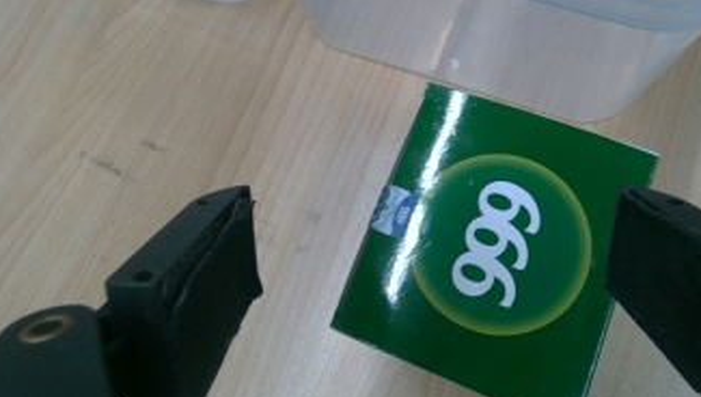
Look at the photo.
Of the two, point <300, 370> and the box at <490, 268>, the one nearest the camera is the box at <490, 268>.
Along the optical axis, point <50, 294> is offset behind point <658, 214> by 17.9cm.
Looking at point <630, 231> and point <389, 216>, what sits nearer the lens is point <630, 231>.
